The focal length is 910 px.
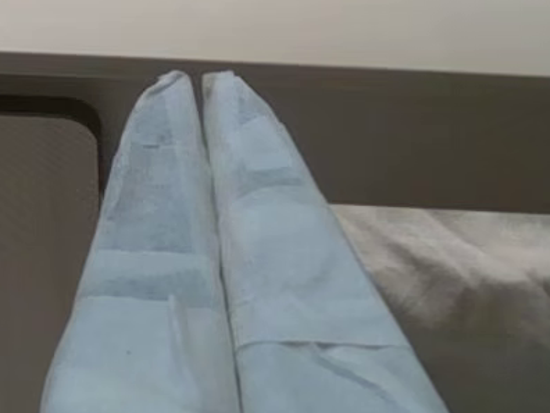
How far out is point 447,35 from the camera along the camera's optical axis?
467mm

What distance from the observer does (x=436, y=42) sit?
462 mm

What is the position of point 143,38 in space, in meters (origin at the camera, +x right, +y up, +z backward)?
(-0.065, 0.082, -0.438)

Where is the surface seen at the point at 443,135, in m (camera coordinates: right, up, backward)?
(0.082, 0.036, -0.477)

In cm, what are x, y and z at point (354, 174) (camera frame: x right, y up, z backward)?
(4.0, 1.7, -49.7)

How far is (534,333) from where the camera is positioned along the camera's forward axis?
2.628 feet

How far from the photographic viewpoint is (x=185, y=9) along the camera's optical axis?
18.07 inches

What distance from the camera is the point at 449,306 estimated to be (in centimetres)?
79.2

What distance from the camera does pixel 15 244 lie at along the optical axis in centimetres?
51.2

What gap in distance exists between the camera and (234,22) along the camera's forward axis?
1.495 feet

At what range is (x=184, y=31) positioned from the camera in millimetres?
445

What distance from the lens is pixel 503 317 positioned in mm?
796
